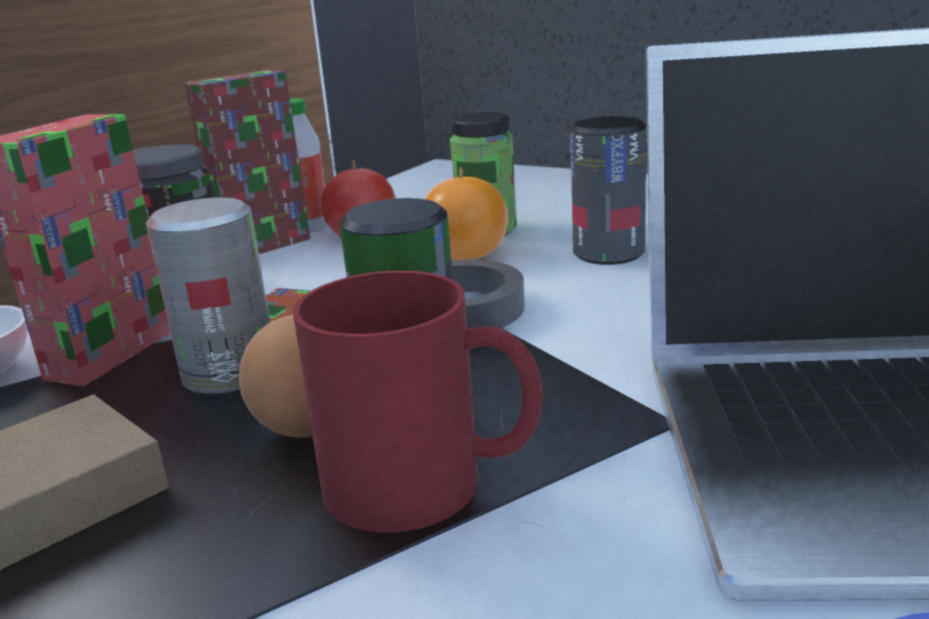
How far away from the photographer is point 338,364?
0.384 meters

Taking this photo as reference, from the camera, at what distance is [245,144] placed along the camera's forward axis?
812 millimetres

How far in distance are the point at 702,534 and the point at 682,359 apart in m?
0.169

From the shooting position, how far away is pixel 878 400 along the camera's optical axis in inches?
18.85

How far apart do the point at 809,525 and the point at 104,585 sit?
32.9 cm

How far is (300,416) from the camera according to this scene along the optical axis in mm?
472

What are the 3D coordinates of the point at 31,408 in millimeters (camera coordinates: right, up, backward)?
(-294, -67, -567)

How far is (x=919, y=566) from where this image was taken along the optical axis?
0.354 meters

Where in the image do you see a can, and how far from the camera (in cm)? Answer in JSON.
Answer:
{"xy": [609, 189], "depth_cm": 72.1}

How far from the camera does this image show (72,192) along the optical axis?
56.9 centimetres

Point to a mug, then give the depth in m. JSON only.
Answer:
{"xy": [400, 397], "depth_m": 0.388}

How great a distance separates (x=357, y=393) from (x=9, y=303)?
27.85 inches

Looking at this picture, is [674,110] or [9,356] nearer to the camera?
[674,110]

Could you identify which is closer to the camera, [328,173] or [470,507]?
[470,507]

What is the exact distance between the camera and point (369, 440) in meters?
0.396

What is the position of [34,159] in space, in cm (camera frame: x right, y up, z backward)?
(-27.7, 9.7, -53.8)

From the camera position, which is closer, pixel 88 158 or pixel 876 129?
pixel 876 129

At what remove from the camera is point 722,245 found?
53.3 centimetres

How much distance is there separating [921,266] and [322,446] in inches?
15.20
